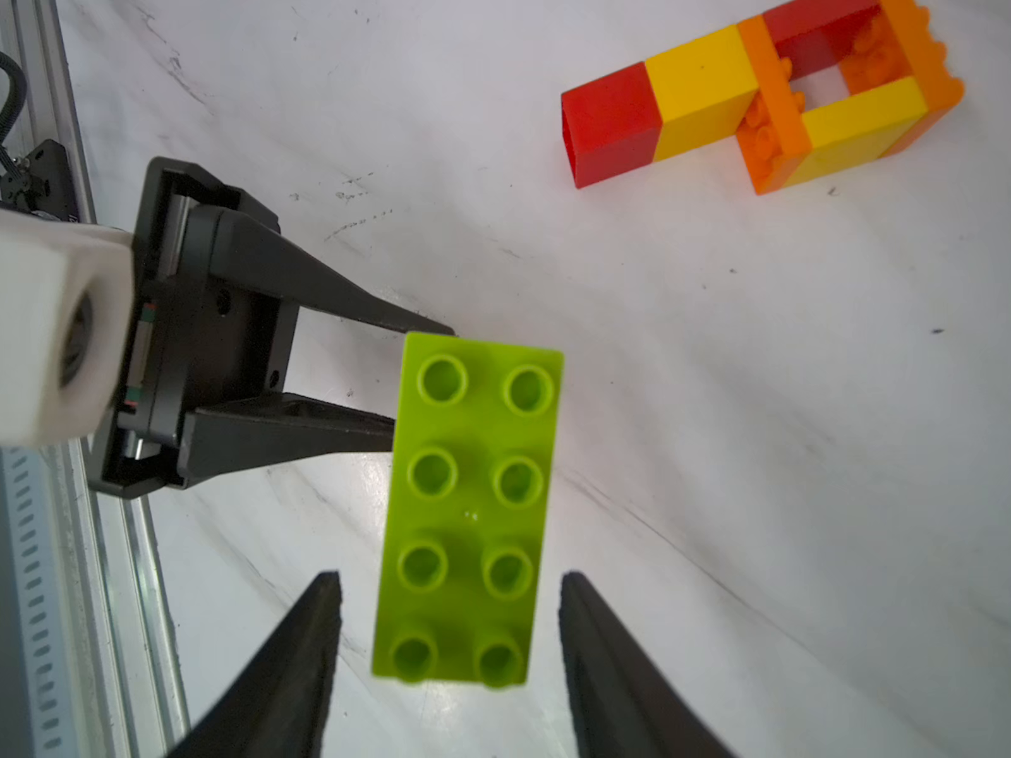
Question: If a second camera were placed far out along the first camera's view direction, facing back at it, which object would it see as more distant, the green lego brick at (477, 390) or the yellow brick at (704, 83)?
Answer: the green lego brick

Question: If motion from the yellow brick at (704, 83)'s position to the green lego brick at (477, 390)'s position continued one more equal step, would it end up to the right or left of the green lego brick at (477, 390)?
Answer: left

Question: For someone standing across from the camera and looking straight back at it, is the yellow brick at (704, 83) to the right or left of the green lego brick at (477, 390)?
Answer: left

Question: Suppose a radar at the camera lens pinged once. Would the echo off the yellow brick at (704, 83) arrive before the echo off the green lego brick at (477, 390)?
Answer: no

